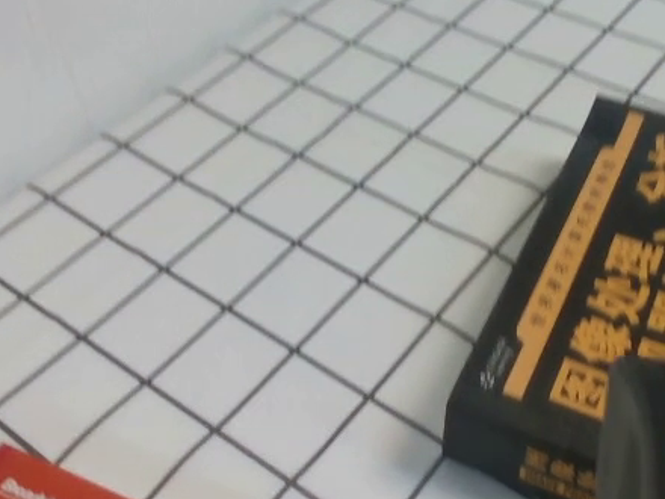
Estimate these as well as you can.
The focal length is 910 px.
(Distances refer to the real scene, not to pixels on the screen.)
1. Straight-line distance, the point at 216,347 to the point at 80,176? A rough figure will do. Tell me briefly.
approx 129 mm
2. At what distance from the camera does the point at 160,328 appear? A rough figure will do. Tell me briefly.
Roughly 380 mm from the viewpoint.
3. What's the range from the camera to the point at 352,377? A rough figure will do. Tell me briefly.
358 mm or so.
